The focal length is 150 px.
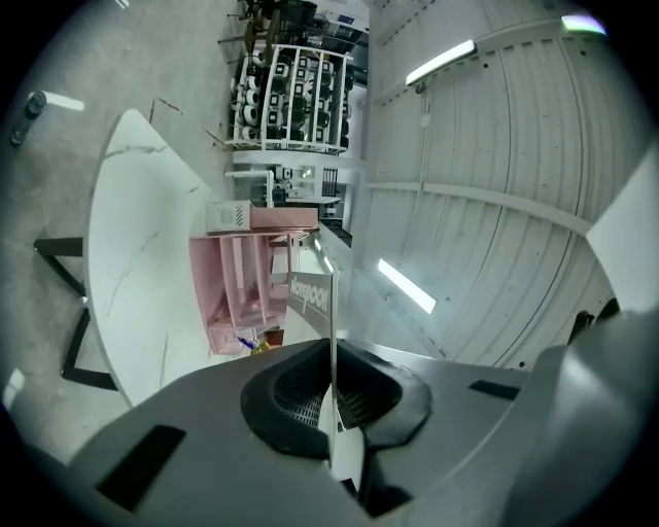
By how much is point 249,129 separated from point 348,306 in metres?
4.72

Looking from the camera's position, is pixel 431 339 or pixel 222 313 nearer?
pixel 222 313

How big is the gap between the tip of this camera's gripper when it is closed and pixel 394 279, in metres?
2.31

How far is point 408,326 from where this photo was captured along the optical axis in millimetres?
2257

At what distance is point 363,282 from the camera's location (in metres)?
3.57

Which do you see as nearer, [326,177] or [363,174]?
[363,174]

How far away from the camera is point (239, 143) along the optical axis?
6.502 feet

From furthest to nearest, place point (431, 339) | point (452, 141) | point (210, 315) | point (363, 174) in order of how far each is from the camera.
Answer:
1. point (363, 174)
2. point (431, 339)
3. point (452, 141)
4. point (210, 315)

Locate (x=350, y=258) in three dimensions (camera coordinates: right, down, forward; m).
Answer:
(0.525, -0.097, 4.025)

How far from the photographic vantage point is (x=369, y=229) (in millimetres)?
3593

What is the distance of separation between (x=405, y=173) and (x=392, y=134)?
3.230 feet

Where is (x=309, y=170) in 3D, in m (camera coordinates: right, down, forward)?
(-0.771, -3.383, 5.170)

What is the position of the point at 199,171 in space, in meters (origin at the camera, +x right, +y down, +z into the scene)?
(-1.491, -1.040, 1.300)

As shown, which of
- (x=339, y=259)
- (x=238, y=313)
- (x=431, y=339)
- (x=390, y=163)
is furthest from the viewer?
(x=339, y=259)

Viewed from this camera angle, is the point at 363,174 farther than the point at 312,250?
No

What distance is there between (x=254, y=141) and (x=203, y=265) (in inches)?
110.30

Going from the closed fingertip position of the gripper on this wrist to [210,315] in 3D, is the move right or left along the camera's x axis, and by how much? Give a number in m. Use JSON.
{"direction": "left", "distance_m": 0.341}

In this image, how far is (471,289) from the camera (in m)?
1.43

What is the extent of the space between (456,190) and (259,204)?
393.2 centimetres

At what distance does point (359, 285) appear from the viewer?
13.354 feet

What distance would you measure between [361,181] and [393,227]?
1.34 metres

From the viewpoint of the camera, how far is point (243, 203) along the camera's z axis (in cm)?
38.4

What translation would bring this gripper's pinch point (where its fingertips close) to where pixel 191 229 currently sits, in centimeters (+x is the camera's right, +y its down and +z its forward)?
(-33.5, -13.2, 17.9)

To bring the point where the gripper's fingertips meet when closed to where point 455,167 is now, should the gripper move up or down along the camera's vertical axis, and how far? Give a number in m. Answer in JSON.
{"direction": "up", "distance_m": 1.256}

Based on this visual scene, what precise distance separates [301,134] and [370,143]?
1557mm

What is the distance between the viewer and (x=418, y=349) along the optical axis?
215.8 centimetres

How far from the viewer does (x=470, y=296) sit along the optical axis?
1435 mm
